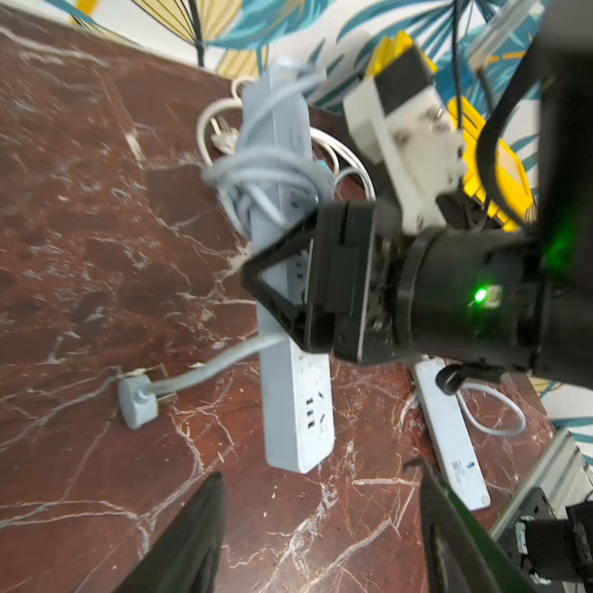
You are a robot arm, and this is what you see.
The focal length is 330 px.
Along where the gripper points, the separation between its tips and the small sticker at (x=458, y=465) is 21.7 cm.
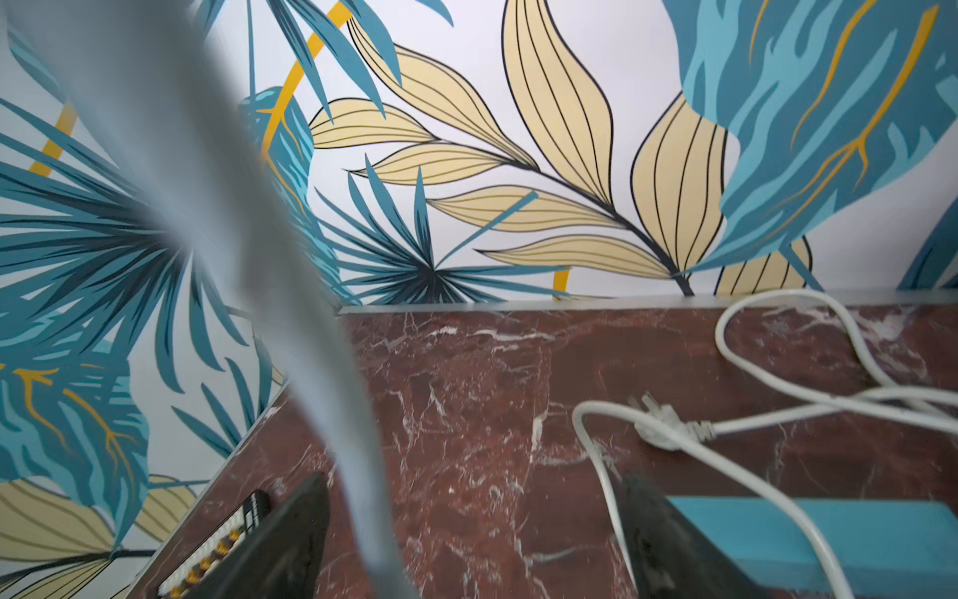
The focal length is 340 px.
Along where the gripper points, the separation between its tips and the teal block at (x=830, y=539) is 4.7 cm.
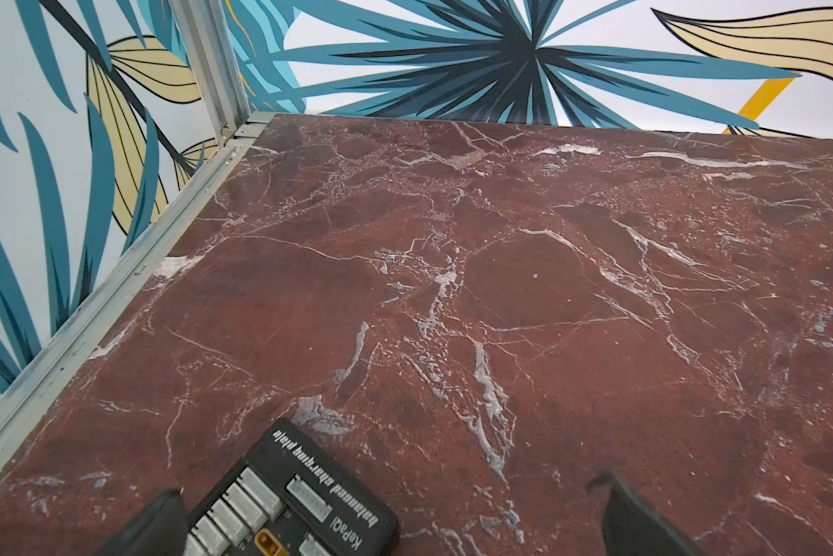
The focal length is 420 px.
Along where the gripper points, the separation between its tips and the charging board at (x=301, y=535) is 3.5 cm.
